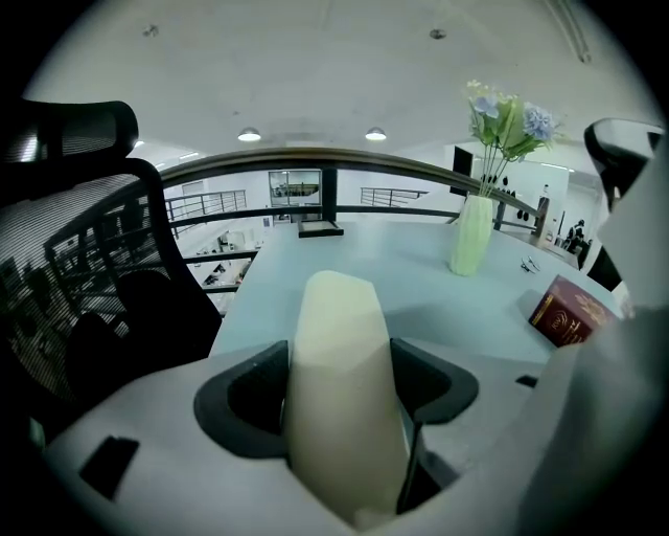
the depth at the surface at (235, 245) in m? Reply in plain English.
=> The distance from the camera to the surface at (235, 245) is 4.885 m.
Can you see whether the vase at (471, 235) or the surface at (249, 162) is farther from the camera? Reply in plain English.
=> Between the vase at (471, 235) and the surface at (249, 162), the object deeper in the scene is the surface at (249, 162).
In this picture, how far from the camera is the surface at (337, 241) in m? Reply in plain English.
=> The surface at (337, 241) lies at roughly 0.359 m from the camera.
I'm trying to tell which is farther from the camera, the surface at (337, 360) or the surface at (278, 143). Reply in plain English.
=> Comparing the surface at (337, 360) with the surface at (278, 143), the object at greater depth is the surface at (278, 143).
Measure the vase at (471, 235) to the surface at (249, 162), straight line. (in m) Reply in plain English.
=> The surface at (249, 162) lies at a distance from the vase at (471, 235) of about 0.627 m.
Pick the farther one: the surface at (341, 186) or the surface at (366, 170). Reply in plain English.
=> From the camera's viewpoint, the farther of the surface at (341, 186) and the surface at (366, 170) is the surface at (341, 186).
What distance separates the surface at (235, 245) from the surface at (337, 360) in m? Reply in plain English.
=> The estimated distance from the surface at (337, 360) to the surface at (235, 245) is 5.999 m.
